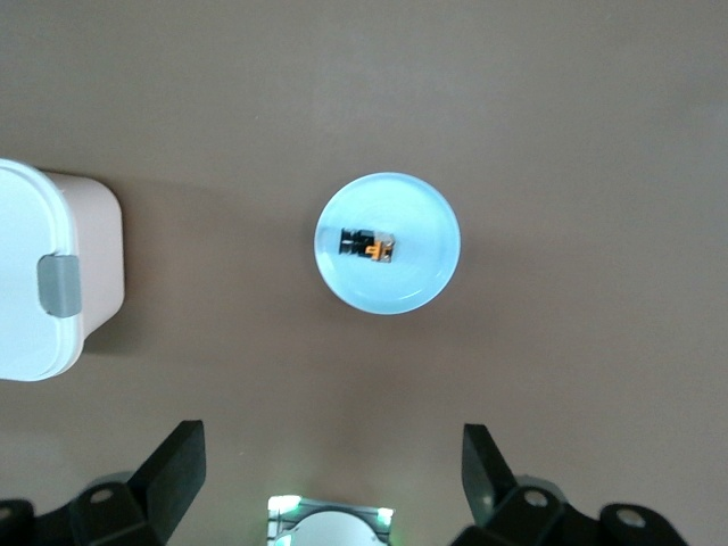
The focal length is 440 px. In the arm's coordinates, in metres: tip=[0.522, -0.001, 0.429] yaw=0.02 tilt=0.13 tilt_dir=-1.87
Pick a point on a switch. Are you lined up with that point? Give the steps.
Switch: at (372, 245)
Spot straight below the gripper: (368, 245)
Offset right in the picture ~ 0.005 m
Offset up in the picture ~ 0.001 m
Picture right, in the arm's axes = (cos(yaw), sin(yaw)) = (cos(0.02), sin(0.02)) = (1.000, 0.020)
Picture up, in the arm's axes = (-sin(yaw), cos(yaw)) = (-0.020, 1.000)
Move = offset right * picture right + offset up * picture up = 0.005 * (1.000, 0.020) + 0.001 * (-0.020, 1.000) = (0.005, 0.001) m
New position = tip + move = (0.522, -0.001) + (0.005, 0.001) = (0.527, 0.000) m
Length of the move = sqrt(0.005**2 + 0.001**2) = 0.005 m
Lined up (within 0.02 m)? 0.005 < 0.02, so yes
